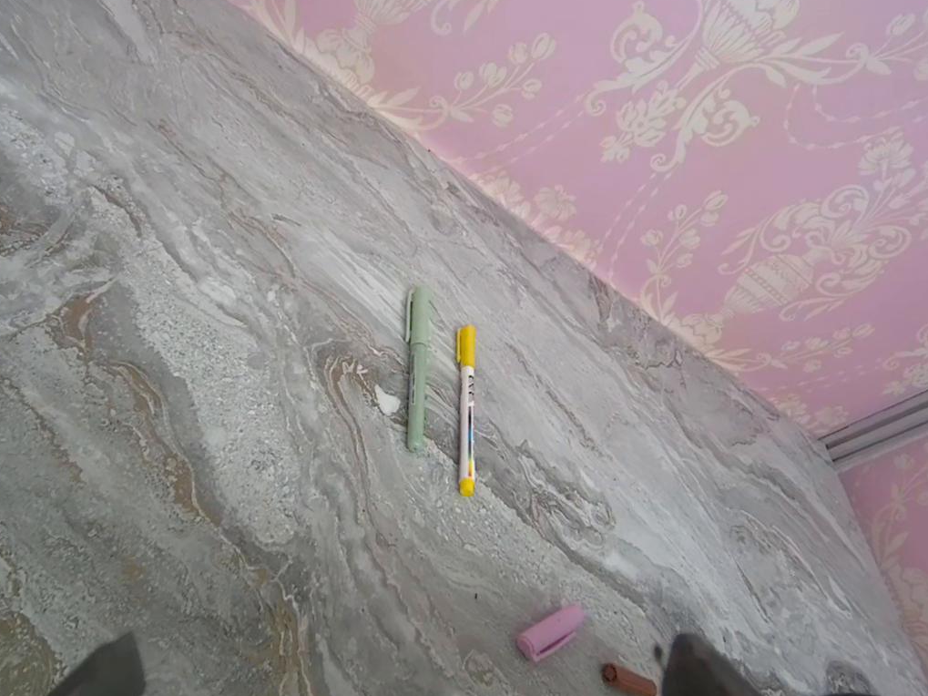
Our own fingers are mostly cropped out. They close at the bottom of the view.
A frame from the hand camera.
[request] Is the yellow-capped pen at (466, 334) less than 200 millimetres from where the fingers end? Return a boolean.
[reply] false
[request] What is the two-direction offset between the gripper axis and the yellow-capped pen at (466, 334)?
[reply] 57 millimetres to the right, 146 millimetres down
